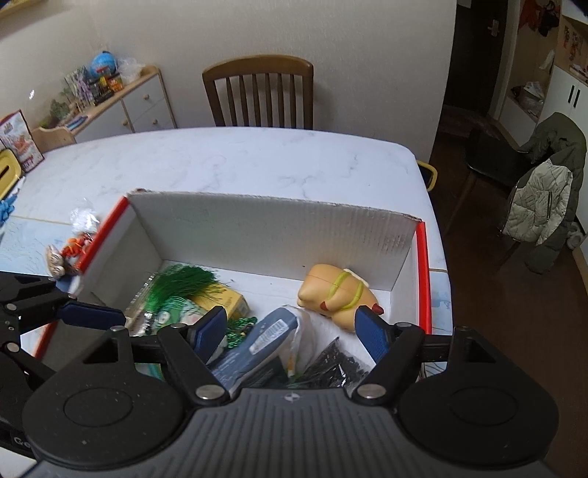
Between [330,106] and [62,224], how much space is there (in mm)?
1080

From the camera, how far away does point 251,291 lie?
0.940 feet

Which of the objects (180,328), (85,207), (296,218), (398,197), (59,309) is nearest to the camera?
(180,328)

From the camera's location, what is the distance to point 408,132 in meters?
1.094

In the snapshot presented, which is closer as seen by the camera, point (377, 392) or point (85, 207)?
point (377, 392)

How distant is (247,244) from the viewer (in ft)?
0.858

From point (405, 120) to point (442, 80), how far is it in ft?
0.861

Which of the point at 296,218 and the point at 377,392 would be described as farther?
the point at 296,218

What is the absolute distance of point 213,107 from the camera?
3.373 feet

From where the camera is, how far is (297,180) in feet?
1.309

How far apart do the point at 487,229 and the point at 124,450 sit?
66.67 inches

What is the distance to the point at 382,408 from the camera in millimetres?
49

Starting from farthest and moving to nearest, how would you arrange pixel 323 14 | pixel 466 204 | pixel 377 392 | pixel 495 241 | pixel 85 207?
pixel 466 204 → pixel 495 241 → pixel 323 14 → pixel 85 207 → pixel 377 392

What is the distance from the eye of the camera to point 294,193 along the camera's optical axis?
0.382m

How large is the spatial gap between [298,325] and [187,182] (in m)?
0.329

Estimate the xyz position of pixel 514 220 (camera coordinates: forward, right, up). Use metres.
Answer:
(0.853, 0.917, 0.105)

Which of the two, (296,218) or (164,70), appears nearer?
(296,218)

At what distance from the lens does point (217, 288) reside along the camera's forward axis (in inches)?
9.97

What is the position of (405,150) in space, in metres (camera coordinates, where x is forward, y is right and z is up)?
(0.436, 0.202, 0.167)

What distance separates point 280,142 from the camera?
47.1cm

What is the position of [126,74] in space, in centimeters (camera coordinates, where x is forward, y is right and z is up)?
(89.6, -74.4, 77.5)

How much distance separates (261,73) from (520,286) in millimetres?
1559

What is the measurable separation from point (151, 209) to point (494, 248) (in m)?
1.555
